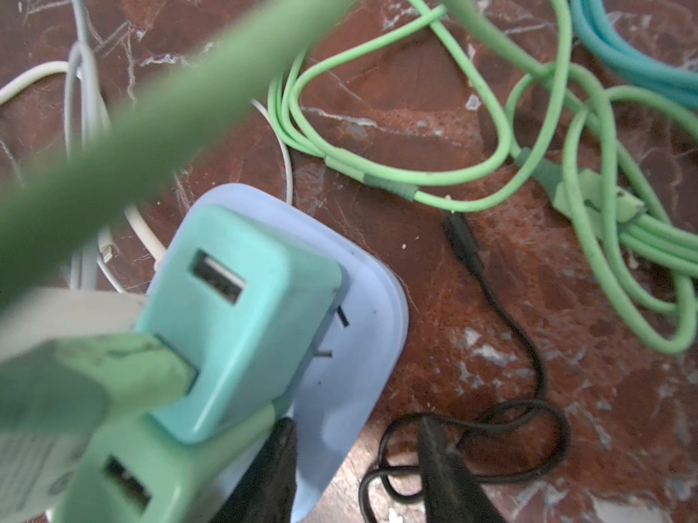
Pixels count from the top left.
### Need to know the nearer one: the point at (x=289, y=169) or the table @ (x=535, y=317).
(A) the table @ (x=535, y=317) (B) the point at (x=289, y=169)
A

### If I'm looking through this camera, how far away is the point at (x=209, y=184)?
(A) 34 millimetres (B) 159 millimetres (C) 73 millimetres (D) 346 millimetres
B

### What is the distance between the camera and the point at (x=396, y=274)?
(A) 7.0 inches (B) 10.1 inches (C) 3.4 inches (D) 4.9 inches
D

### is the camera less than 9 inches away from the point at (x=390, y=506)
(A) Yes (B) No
A

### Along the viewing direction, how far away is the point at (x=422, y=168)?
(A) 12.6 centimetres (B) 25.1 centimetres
A

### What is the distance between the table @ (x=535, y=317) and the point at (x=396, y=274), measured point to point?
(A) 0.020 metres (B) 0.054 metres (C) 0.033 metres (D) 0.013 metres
B

